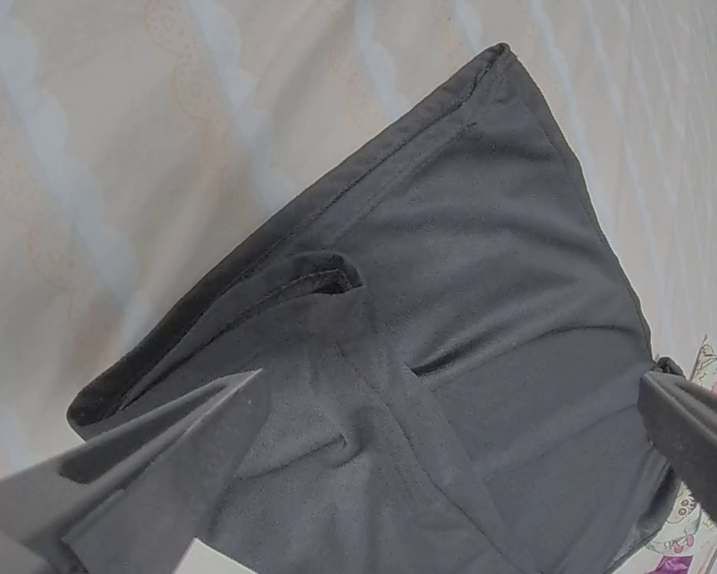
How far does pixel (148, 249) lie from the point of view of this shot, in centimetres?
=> 15.4 centimetres
